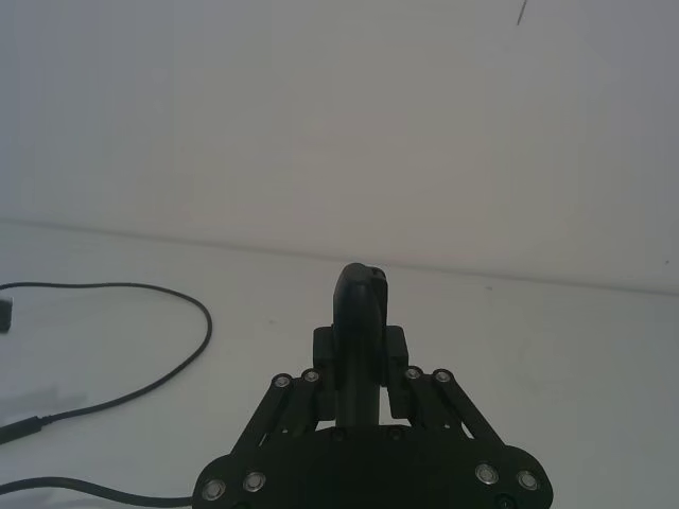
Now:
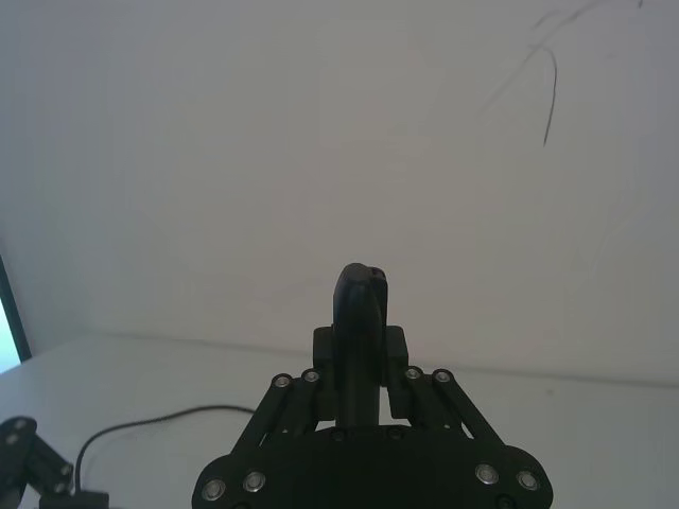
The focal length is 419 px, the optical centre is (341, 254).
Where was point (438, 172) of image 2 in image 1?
[404, 51]
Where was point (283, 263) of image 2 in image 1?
[226, 148]
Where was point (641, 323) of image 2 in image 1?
[582, 229]
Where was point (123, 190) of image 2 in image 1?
[28, 44]
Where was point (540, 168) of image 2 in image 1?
[511, 56]
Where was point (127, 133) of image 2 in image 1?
out of view
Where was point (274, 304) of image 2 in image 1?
[214, 195]
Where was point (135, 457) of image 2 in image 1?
[51, 338]
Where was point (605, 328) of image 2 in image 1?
[548, 233]
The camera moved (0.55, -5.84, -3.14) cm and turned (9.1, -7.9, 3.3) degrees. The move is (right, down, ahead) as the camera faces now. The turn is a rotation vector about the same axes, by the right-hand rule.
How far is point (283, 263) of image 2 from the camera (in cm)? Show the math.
Match in image 1: (226, 148)
Lens distortion: small
With the camera's turn undone = (226, 148) rotated by (-9.1, 7.9, -3.3) degrees = (285, 223)
Parallax in y = 223 − 263 = -40 px
Pixels from centre = 223 − 254 = -31 px
Depth = (focal length × move down − pixels from centre × move ahead) / parallax = (419 × (-5.84) − (-31) × (-3.14)) / (-40) = (-2446.96 − 97.34) / (-40) = -2544.3 / (-40) = 63.6 cm
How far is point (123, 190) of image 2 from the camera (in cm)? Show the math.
Match in image 1: (28, 44)
Lens distortion: small
With the camera's turn undone = (28, 44) rotated by (-9.1, 7.9, -3.3) degrees = (116, 149)
Parallax in y = 149 − 190 = -41 px
Pixels from centre = 149 − 254 = -105 px
Depth = (focal length × move down − pixels from centre × move ahead) / parallax = (419 × (-5.84) − (-105) × (-3.14)) / (-41) = (-2446.96 − 329.7) / (-41) = -2776.66 / (-41) = 67.7 cm
